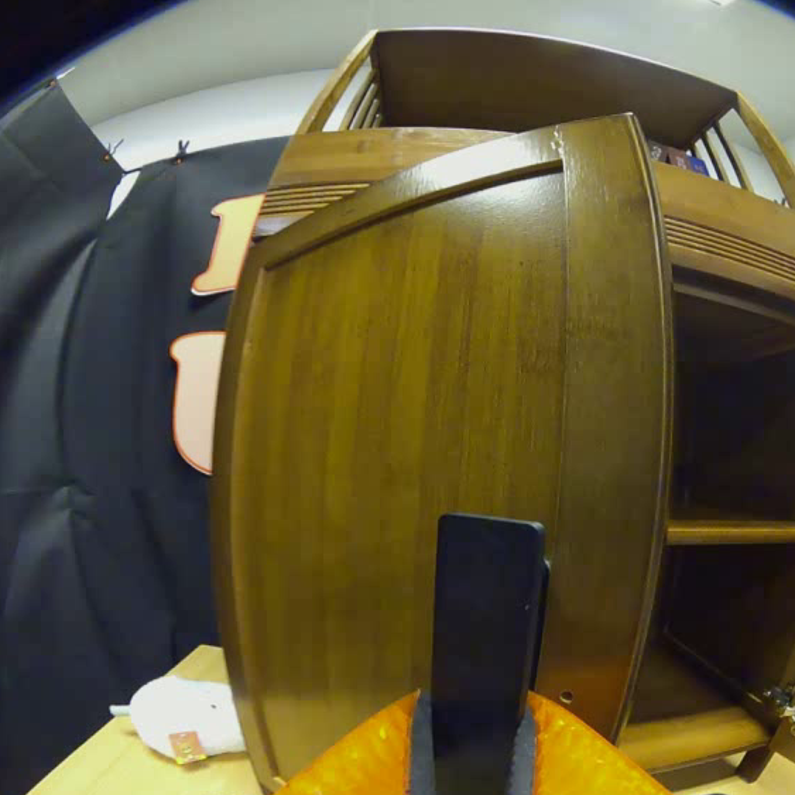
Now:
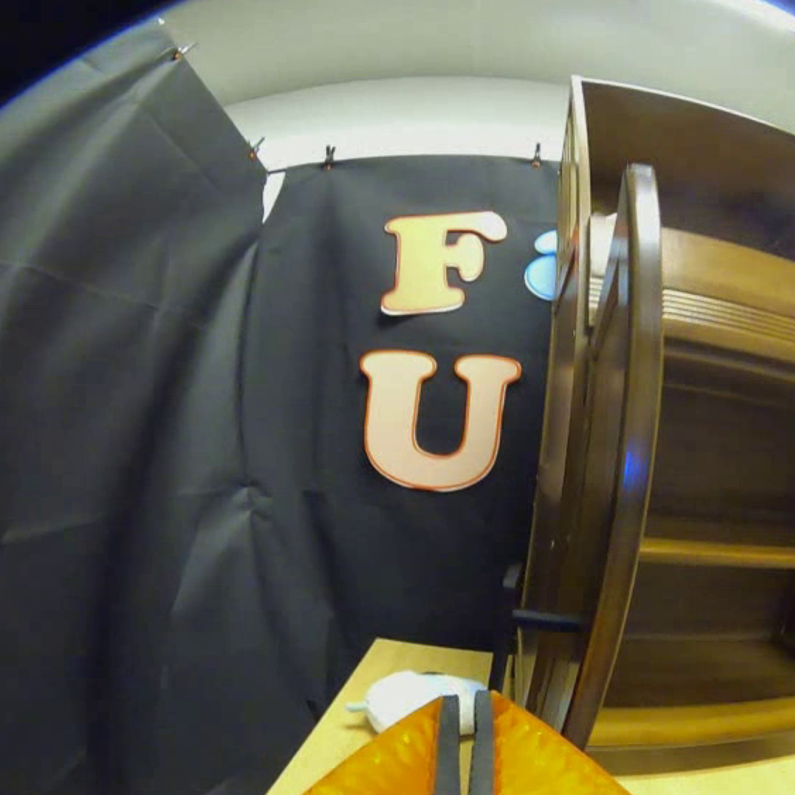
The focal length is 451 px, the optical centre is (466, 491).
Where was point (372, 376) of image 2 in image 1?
[179, 362]
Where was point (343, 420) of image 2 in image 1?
[158, 410]
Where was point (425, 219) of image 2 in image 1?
[248, 199]
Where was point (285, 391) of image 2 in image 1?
[105, 385]
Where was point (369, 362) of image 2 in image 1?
[177, 347]
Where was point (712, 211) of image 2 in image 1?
hidden
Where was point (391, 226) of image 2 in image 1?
[217, 209]
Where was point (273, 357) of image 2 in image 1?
[96, 352]
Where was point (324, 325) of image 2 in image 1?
[148, 315]
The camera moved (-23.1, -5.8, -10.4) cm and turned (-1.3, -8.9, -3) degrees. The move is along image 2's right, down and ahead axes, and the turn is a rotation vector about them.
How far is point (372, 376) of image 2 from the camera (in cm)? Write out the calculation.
Match in image 1: (179, 362)
Lens distortion: too large to triangulate
Estimated depth ≈ 90.8 cm
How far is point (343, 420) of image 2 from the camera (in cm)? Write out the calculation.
Match in image 1: (158, 410)
Lens distortion: too large to triangulate
Estimated depth ≈ 93.3 cm
